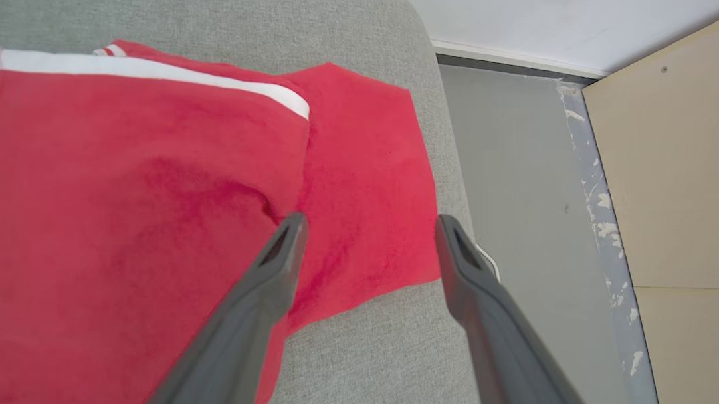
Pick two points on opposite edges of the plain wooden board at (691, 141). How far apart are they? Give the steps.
Real size ≈ 58.6 cm
Opposite edges: (691, 35), (691, 287)
Size in the image = 287 - 35 = 252 px
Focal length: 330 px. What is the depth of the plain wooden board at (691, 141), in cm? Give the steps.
Depth = focal length × real size / size in the image = 330 × 58.6 / 252 = 76.7 cm
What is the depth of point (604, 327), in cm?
80.4
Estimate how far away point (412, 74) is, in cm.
31.1
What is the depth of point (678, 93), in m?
0.75
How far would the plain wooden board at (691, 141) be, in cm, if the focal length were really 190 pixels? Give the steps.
Depth = focal length × real size / size in the image = 190 × 58.6 / 252 = 44.2 cm
